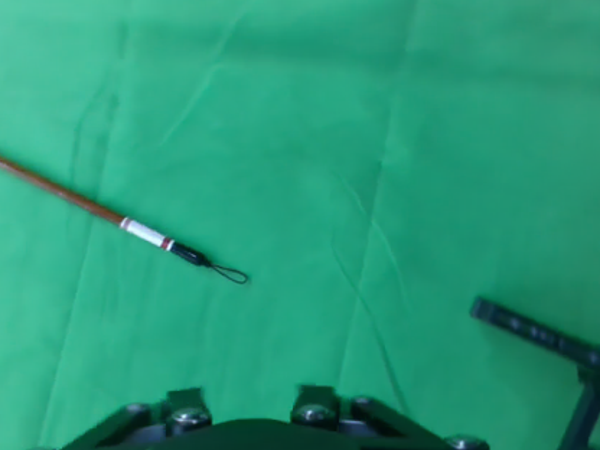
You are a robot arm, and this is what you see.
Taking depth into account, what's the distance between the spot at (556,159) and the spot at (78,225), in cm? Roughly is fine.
32 cm.
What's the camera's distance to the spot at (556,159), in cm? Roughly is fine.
44 cm.
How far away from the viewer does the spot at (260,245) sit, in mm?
429 mm.
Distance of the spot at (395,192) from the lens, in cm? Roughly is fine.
43 cm.
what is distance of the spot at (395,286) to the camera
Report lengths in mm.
434 mm.
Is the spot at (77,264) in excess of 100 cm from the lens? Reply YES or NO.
NO.
